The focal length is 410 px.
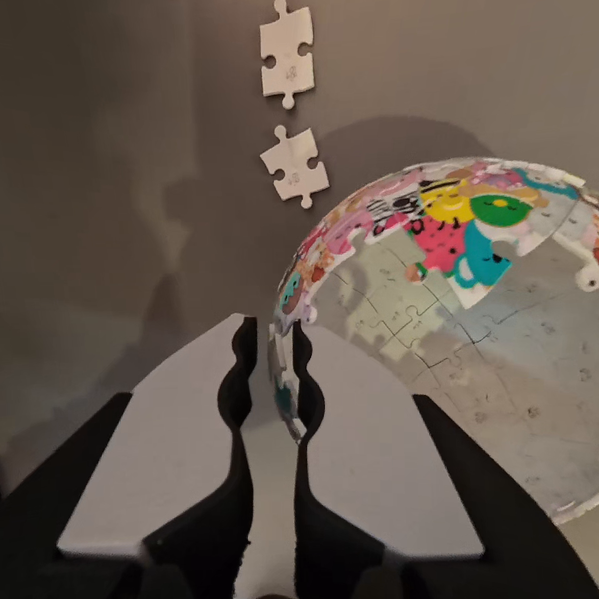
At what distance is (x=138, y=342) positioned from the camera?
261 mm

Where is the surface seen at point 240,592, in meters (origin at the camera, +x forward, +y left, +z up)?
(0.292, 0.047, -0.234)

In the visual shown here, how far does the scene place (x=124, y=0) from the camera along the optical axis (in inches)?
8.65

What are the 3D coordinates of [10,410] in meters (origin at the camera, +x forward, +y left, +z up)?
(0.296, 0.225, -0.088)

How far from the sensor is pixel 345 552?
63 mm

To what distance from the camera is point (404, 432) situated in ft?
0.270

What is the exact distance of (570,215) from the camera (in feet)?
0.328

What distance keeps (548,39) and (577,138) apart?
1.63 inches

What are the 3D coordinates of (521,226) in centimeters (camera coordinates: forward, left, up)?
(9.8, -4.9, 1.5)

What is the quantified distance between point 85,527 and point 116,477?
1.0 cm

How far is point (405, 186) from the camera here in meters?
0.120

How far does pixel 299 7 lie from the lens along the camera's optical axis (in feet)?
0.678

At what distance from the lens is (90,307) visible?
26.2 centimetres

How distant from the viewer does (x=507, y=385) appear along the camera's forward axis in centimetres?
10.0
